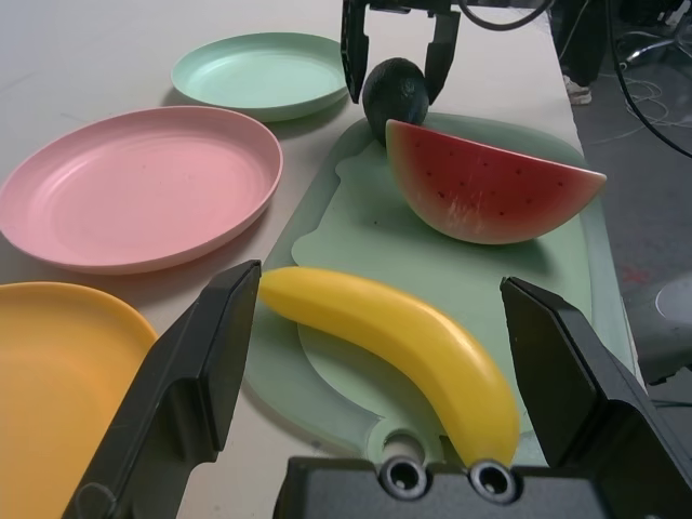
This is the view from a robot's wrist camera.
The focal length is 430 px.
depth from camera for the spot at pixel (91, 65)
In m, please.
Answer: Roughly 0.506 m from the viewpoint.
Estimate how far from the lens the spot at pixel (294, 239) is. In m, please.
Answer: About 0.293 m from the camera.
I want to know how far the spot at pixel (193, 239) is from the camera. In m, please.
Answer: Approximately 0.288 m.
Find out if the spot at pixel (623, 338) is farther than 0.4 m from the camera
Answer: no
How far away does the spot at pixel (176, 347) sit from the point where this was shot in m?
Answer: The spot at pixel (176, 347) sits about 0.084 m away.
Farther one, the spot at pixel (108, 176) or the spot at pixel (10, 426)?
Answer: The spot at pixel (108, 176) sits farther back.
How much is the distance from the spot at pixel (108, 176) to the spot at pixel (10, 426) in m?
Answer: I'd say 0.197 m.
